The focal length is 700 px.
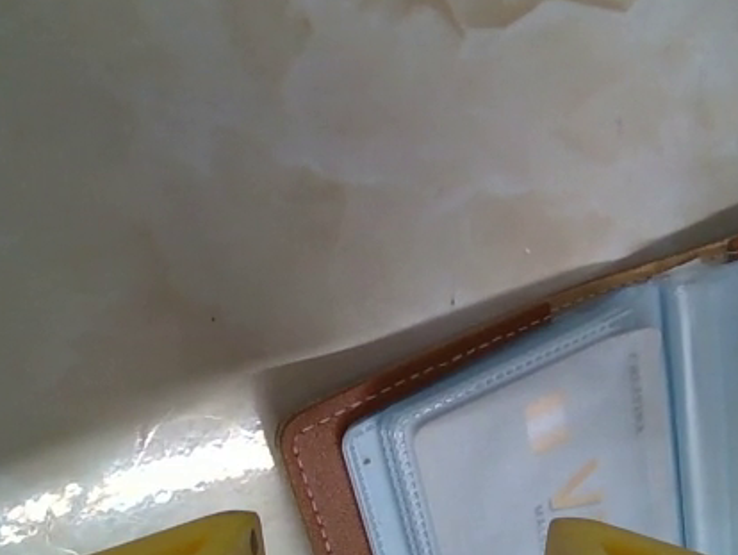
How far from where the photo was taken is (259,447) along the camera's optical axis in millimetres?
123

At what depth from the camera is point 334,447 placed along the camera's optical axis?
11.6 centimetres

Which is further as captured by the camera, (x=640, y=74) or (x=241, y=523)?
(x=640, y=74)

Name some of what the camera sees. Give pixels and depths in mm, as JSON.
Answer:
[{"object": "pale grey credit card", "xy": [555, 466], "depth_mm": 129}]

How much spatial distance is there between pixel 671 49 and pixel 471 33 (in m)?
0.044

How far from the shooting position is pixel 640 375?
0.133 metres

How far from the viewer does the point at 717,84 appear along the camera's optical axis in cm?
14.1

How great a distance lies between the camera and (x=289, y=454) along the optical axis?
4.55 inches

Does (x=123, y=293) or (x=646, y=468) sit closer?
(x=123, y=293)

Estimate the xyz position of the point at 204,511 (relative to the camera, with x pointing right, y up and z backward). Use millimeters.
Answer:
(-29, -41, -122)

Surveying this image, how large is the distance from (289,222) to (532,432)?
0.057 m

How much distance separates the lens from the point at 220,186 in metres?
0.111

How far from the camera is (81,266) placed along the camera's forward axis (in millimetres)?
107

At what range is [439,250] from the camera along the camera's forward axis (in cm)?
12.7

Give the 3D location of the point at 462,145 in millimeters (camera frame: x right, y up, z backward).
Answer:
(17, 23, -124)

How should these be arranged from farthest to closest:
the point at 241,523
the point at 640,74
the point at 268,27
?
the point at 640,74 → the point at 268,27 → the point at 241,523

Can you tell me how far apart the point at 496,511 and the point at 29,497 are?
78mm

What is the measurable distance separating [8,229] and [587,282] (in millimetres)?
103
